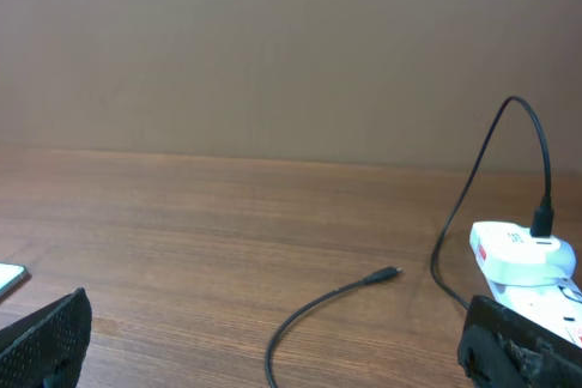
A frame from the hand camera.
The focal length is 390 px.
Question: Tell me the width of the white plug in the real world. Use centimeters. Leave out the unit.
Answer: 4.9

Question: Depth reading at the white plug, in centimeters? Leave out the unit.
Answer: 31.1

